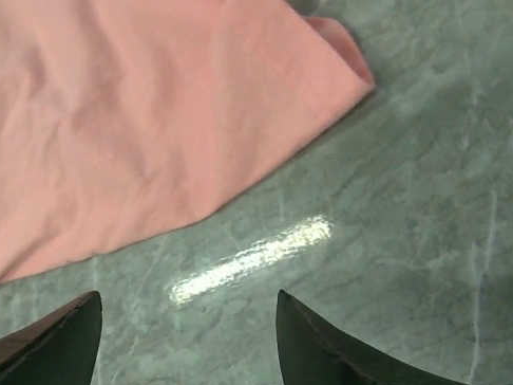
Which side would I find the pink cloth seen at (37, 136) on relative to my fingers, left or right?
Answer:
left
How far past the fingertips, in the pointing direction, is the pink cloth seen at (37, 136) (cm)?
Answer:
19
